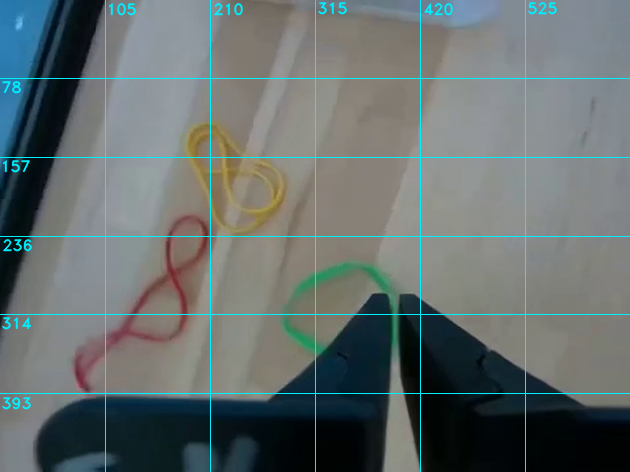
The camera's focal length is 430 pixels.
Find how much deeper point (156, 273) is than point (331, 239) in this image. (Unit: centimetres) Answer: Around 4.0 centimetres.
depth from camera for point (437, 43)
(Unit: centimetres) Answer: Around 21.3 centimetres.
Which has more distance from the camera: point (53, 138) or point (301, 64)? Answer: Point (53, 138).
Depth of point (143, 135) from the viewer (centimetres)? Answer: Around 27.8 centimetres.
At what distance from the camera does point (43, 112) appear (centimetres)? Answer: Around 29.8 centimetres.
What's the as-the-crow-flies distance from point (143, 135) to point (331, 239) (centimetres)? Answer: Around 14.6 centimetres.
